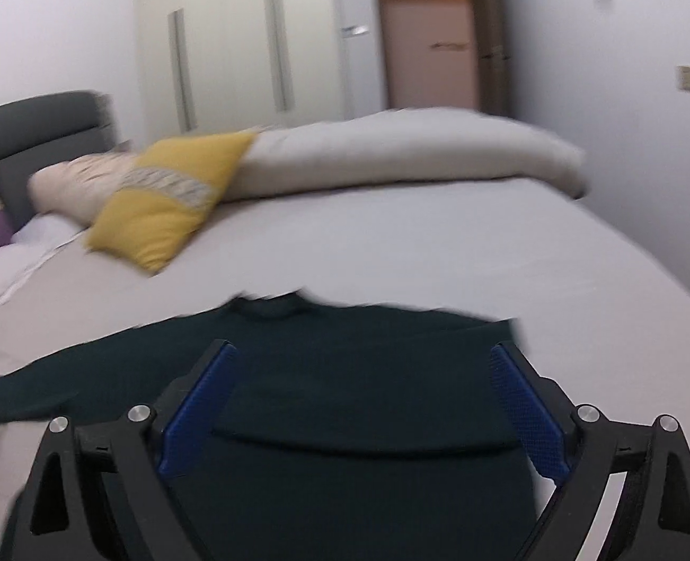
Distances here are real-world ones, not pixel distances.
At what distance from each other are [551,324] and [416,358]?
0.184 meters

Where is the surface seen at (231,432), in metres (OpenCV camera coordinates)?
(-0.100, 0.135, 0.257)

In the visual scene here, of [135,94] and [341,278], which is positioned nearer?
[341,278]

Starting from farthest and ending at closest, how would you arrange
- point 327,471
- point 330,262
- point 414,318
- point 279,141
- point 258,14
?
point 258,14, point 279,141, point 330,262, point 414,318, point 327,471

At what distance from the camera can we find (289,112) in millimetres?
2129

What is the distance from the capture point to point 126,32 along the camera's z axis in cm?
153.8

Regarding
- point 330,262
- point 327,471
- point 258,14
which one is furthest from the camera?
point 258,14

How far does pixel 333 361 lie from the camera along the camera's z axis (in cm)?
32.0

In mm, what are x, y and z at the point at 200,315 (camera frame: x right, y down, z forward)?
(-199, 50, 423)

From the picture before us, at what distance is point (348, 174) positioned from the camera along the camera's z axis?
0.835 metres

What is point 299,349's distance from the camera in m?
0.341

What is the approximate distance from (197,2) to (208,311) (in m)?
2.573

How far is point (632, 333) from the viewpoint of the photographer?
29.0 cm

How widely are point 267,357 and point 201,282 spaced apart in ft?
0.870

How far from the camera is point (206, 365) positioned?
3.98 inches

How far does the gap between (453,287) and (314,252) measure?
24.8 centimetres

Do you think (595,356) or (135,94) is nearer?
(595,356)

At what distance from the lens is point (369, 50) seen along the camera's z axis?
220.2cm

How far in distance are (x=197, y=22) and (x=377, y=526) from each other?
9.217ft

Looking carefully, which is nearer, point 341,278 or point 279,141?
point 341,278

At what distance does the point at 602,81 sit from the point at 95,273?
194.8cm

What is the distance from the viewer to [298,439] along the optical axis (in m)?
0.252

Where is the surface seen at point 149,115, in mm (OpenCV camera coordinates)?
(-1565, -1266, 2025)
